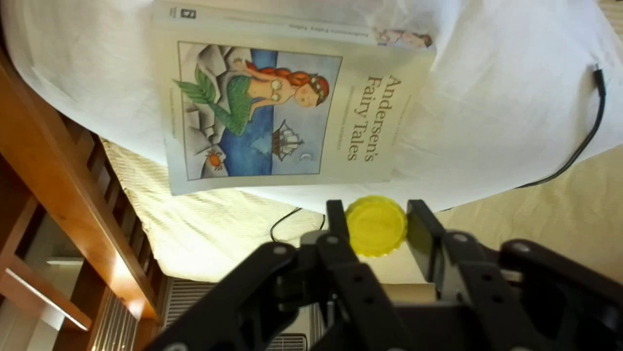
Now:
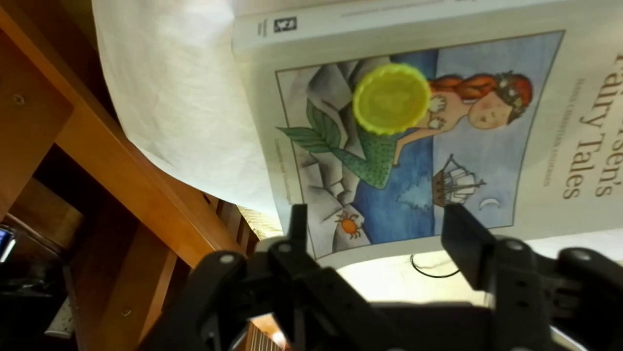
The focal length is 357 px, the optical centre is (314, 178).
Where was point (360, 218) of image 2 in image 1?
[223, 155]
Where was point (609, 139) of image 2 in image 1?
[370, 125]
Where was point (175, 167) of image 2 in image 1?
[74, 100]
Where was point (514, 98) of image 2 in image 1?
[319, 90]
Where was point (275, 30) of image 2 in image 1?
[181, 15]
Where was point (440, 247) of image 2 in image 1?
[274, 183]
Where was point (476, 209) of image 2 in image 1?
[298, 159]
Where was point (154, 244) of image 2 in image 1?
[12, 188]
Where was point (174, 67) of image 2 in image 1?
[101, 21]
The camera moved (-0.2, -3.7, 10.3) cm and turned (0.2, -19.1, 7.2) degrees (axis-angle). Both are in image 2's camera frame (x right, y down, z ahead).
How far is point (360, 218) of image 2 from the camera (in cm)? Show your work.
In image 1: (223, 155)
Lens distortion: small
With the camera's turn undone = (223, 155) rotated by (-0.2, 19.1, -7.2) degrees = (342, 161)
Disparity in y = 161 - 218 = -57 px
Pixels from centre = 161 - 178 = -17 px
Depth = (focal length · move down - pixels from centre · move ahead) / disparity = (357 · (-3.7) - (-17) · 10.3) / (-57) = (-1320.9 - (-175.1)) / (-57) = -1145.8 / (-57) = 20.1 cm
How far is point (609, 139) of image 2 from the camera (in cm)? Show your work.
In image 1: (370, 125)
Lens distortion: small
With the camera's turn undone = (370, 125) rotated by (-0.2, 19.1, -7.2) degrees = (495, 105)
Disparity in x = 495 - 609 = -114 px
Pixels from centre = 495 - 314 = 181 px
Depth = (focal length · move right - pixels from centre · move ahead) / disparity = (357 · (-0.2) - 181 · 10.3) / (-114) = (-71.4 - 1864.3) / (-114) = -1935.7 / (-114) = 17.0 cm
